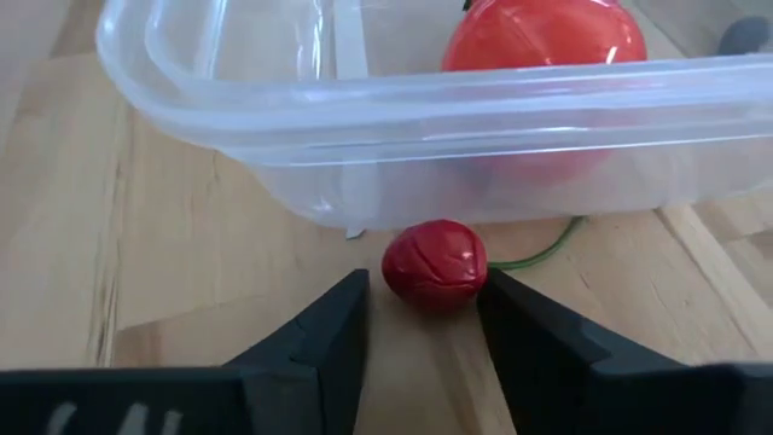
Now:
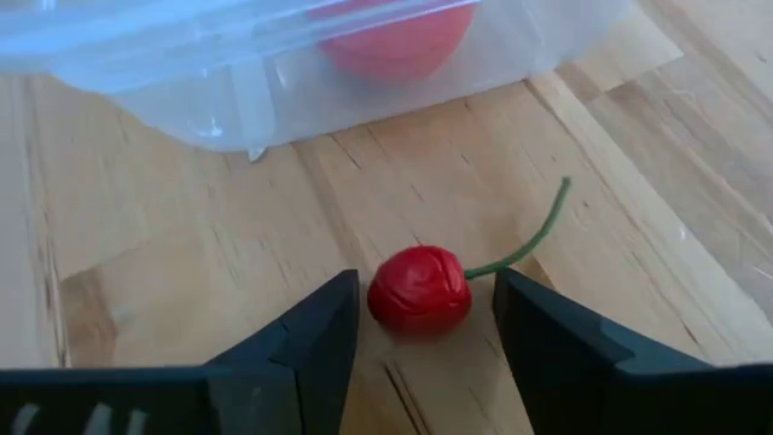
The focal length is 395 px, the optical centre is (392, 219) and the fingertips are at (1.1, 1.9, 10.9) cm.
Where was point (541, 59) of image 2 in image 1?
[679, 193]
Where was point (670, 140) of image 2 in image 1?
out of view
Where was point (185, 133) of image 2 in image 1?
[299, 204]
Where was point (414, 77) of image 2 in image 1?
[534, 187]
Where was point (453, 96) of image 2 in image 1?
[575, 212]
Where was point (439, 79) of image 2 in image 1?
[561, 195]
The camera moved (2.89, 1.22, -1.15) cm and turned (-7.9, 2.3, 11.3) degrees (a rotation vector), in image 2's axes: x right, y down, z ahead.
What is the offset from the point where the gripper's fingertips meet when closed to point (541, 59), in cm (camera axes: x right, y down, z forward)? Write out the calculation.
In image 1: (679, 193)
Lens distortion: small
Without the rotation = (679, 193) rotated by (7.9, -2.3, -11.3) degrees = (647, 84)
Parallax in x = 647 - 541 = 106 px
Pixels from centre = 647 - 392 = 255 px
Depth = (focal length * move right - pixels from centre * move ahead) / parallax = (395 * 2.89 - 255 * (-1.15)) / 106 = (1141.55 - (-293.25)) / 106 = 1434.8 / 106 = 13.5 cm
Right of the camera = (x - centre x) * depth / focal length = (541 - 392) * 13.5 / 395 = 5.1 cm
Down from the camera = (y - centre y) * depth / focal length = (59 - 219) * 13.5 / 395 = -5.5 cm
Offset = (right, down, depth) - fingertips = (5.1, -5.5, 13.5) - (1.1, 1.9, 10.9) = (4.0, -7.4, 2.6) cm
Between the fingers? no
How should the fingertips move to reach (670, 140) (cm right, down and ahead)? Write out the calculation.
In image 1: out of view, so can't triangulate
Depth ≈ 12.4 cm
Right of the camera ≈ 8.9 cm
Down from the camera ≈ -2.5 cm
Offset = (right, down, depth) - fingertips = (8.9, -2.5, 12.4) - (1.1, 1.9, 10.9) = (7.8, -4.4, 1.5) cm
Between the fingers? no
